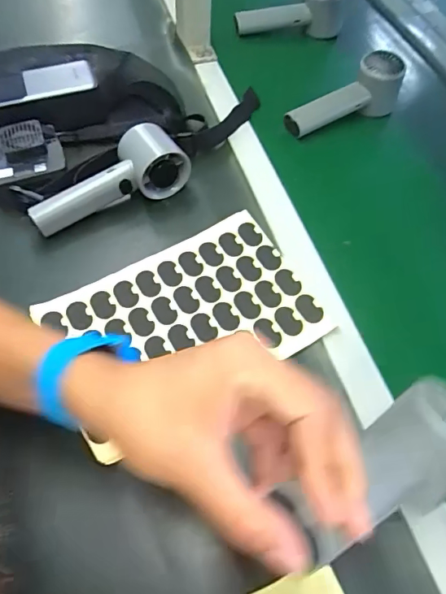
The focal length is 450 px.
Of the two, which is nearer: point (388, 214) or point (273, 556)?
point (273, 556)

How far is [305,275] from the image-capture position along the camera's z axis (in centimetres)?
41.4

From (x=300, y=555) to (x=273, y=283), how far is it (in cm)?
26.2

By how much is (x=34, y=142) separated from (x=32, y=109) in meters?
0.06

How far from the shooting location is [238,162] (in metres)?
0.51

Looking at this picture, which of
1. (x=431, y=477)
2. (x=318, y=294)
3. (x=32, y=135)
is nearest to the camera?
(x=431, y=477)

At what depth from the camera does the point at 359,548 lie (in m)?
0.32

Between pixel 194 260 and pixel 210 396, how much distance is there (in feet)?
0.84

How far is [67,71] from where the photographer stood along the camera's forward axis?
504mm

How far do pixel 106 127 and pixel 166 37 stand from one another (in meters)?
0.21

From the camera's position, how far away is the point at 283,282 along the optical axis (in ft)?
1.36

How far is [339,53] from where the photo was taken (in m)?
0.84

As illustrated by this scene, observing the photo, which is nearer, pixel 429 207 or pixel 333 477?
pixel 333 477

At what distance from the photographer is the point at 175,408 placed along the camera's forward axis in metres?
0.18

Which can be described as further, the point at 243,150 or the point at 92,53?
the point at 92,53

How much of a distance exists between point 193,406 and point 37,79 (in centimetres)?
47.0

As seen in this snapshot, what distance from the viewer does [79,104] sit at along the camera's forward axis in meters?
0.51

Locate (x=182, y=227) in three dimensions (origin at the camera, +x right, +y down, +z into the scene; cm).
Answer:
(-4.1, -7.3, 46.6)

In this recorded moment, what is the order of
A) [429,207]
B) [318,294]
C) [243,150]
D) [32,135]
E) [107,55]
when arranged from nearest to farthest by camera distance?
[318,294] → [32,135] → [243,150] → [107,55] → [429,207]

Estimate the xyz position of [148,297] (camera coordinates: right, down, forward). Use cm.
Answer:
(-6.7, -0.1, 41.3)

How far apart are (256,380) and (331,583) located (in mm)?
183

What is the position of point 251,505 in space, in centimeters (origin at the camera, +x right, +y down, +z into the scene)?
(1.1, 7.9, 17.6)

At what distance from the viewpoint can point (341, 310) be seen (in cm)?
39.2
